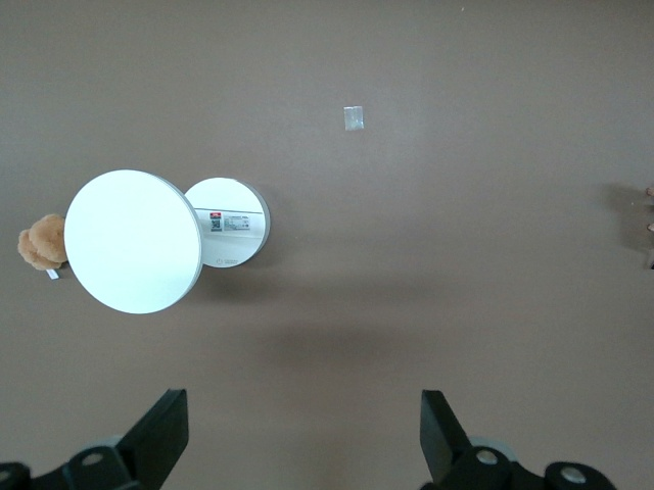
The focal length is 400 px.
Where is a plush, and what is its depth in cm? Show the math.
Position in the image: (42, 249)
Edge pixels: (39, 220), (43, 269)
Size in pixels = √((43 − 39)² + (269 − 220)²) = 49 px
Physical size ≈ 6.7 cm
Distance = focal length × physical size ÷ size in pixels = 400 × 6.7 ÷ 49 = 54.7 cm
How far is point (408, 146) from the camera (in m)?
0.53
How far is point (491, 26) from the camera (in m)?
0.50
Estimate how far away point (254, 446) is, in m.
0.59
